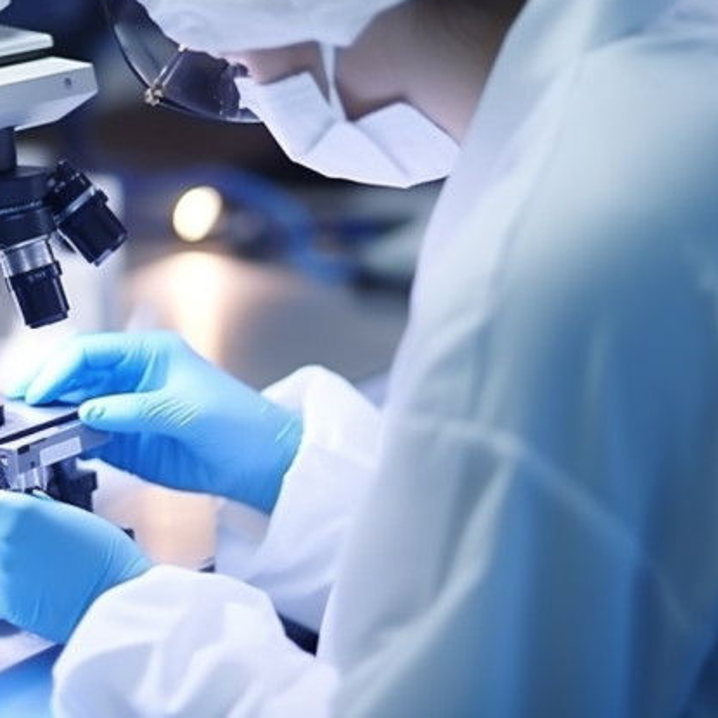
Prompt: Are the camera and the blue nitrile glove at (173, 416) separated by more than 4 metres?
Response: No.

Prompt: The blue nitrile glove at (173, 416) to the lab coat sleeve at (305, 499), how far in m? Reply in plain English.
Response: Approximately 0.10 metres.

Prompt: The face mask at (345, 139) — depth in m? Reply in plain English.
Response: Maybe 1.66 metres.

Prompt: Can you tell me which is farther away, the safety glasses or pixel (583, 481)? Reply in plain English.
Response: The safety glasses is the more distant one.

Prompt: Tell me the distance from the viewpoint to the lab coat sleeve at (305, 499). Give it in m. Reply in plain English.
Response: 1.80 metres from the camera.

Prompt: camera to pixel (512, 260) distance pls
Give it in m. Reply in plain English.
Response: Approximately 1.47 metres.

